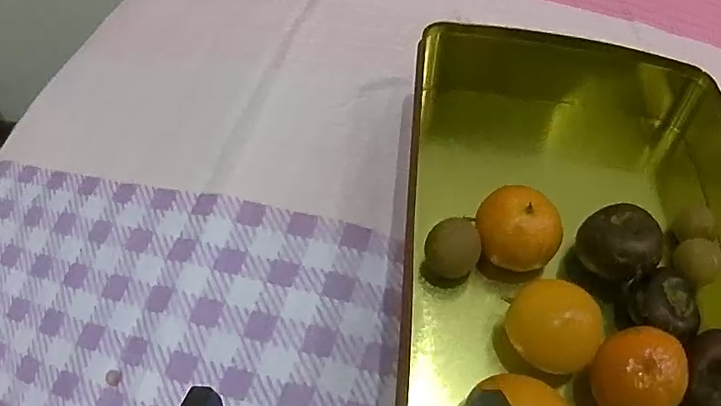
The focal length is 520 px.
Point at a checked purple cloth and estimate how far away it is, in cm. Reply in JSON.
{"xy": [71, 302], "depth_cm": 22.5}
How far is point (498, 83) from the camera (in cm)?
27.3
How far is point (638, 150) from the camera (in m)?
0.26
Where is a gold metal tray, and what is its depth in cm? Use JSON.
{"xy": [592, 123], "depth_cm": 26.8}
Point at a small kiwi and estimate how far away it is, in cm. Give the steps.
Position in the image: (451, 244)
Opposite edges: (453, 217), (453, 280)
Apparent span = 280 − 217 = 63 px
True span ≈ 2.6 cm
Depth = focal length × true span / apparent span = 520 × 2.6 / 63 = 21.5 cm
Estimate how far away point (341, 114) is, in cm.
27.6
